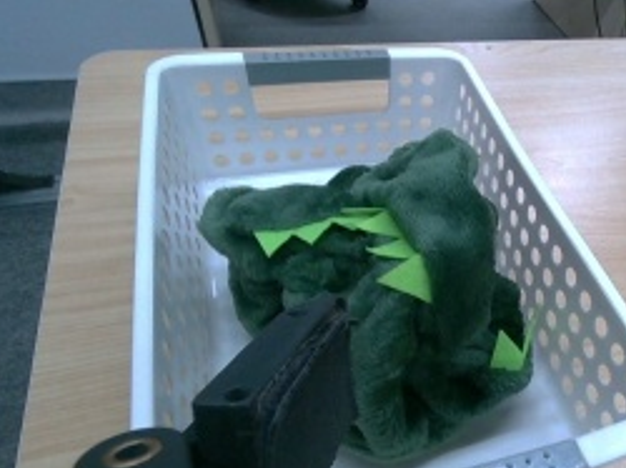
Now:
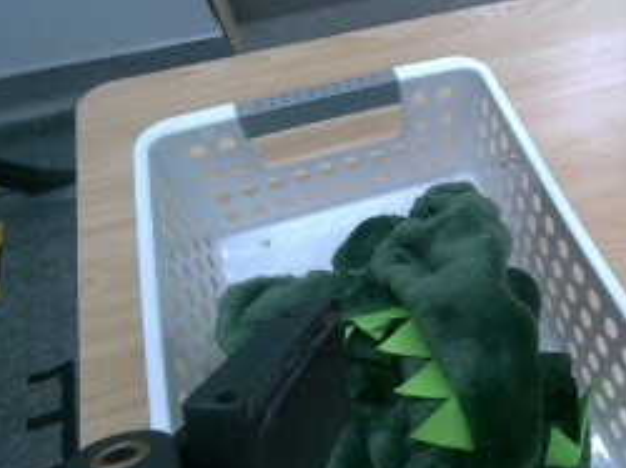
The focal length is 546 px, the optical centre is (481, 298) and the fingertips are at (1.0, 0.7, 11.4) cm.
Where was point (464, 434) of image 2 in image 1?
[424, 285]
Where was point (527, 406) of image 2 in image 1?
[480, 274]
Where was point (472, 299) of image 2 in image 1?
[441, 184]
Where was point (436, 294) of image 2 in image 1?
[412, 180]
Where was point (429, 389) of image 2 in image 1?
[396, 253]
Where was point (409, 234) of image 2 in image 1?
[387, 167]
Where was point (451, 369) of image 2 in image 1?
[418, 234]
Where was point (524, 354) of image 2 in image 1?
[482, 233]
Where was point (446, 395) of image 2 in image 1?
[411, 255]
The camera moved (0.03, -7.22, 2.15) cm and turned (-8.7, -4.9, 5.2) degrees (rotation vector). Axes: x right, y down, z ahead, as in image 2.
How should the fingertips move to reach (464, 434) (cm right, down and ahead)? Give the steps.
Same point in image 1: (424, 285)
Lens distortion: small
Corrected for the turn = (424, 285) rotated by (8.7, 4.9, -5.2) degrees = (466, 205)
Disparity in y = 205 − 434 = -229 px
Pixels from centre = 205 − 298 = -93 px
Depth = (focal length × move down − pixels from centre × move ahead) ÷ disparity = (546 × (-7.22) − (-93) × 2.15) ÷ (-229) = (-3942.12 − (-199.95)) ÷ (-229) = -3742.17 ÷ (-229) = 16.3 cm
Right of the camera = (x − centre x) × depth ÷ focal length = (464 − 481) × 16.3 ÷ 546 = -0.5 cm
Down from the camera = (y − centre y) × depth ÷ focal length = (434 − 298) × 16.3 ÷ 546 = 4.1 cm
From the fingertips = (right, down, depth) − fingertips = (-0.5, 4.1, 16.3) − (1.0, 0.7, 11.4) = (-1.5, 3.4, 4.9) cm
Is that point where the fingertips would close? no
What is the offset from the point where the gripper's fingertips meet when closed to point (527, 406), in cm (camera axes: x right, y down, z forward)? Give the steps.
Same point in image 1: (480, 274)
Lens distortion: small
Corrected for the turn = (480, 274) rotated by (8.7, 4.9, -5.2) degrees = (521, 188)
Disparity in y = 188 − 406 = -218 px
Pixels from centre = 188 − 298 = -110 px
Depth = (focal length × move down − pixels from centre × move ahead) ÷ disparity = (546 × (-7.22) − (-110) × 2.15) ÷ (-218) = (-3942.12 − (-236.5)) ÷ (-218) = -3705.62 ÷ (-218) = 17.0 cm
Right of the camera = (x − centre x) × depth ÷ focal length = (527 − 481) × 17.0 ÷ 546 = 1.4 cm
Down from the camera = (y − centre y) × depth ÷ focal length = (406 − 298) × 17.0 ÷ 546 = 3.4 cm
From the fingertips = (right, down, depth) − fingertips = (1.4, 3.4, 17.0) − (1.0, 0.7, 11.4) = (0.4, 2.7, 5.6) cm
Is that point where the fingertips would close? no
